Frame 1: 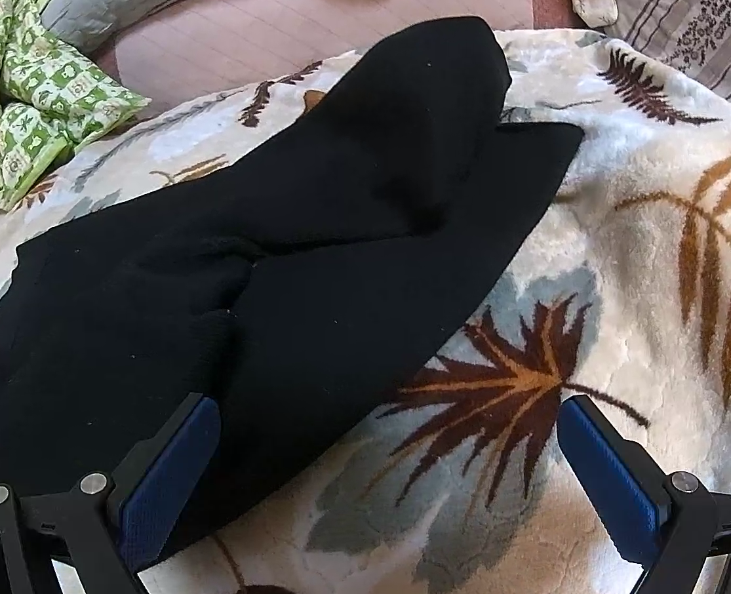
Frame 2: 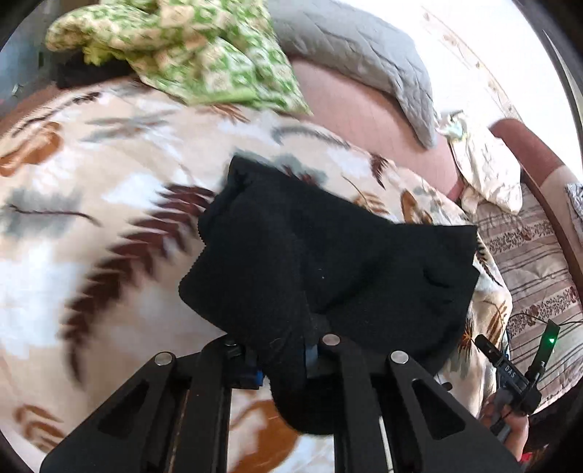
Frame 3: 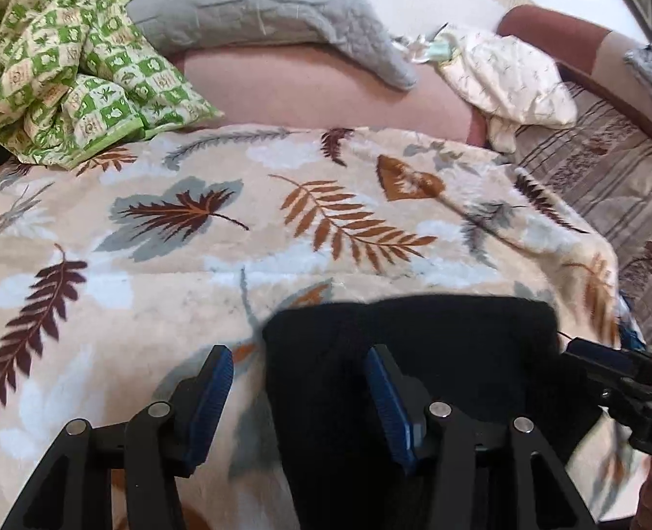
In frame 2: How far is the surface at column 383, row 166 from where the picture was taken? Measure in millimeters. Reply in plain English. That's 474 mm.
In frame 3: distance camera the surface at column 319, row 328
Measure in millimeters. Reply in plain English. About 156 mm from the camera.
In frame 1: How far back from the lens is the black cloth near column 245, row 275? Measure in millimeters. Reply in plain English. Depth: 207 mm.
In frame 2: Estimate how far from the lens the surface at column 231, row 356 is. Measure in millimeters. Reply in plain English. 78 mm, roughly.
